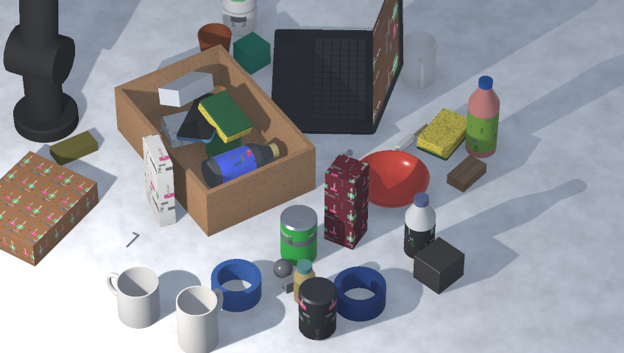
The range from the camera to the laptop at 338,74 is 501cm.
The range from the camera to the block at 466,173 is 477cm.
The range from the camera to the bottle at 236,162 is 470cm.
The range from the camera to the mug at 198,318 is 437cm.
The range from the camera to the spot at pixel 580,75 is 503cm.
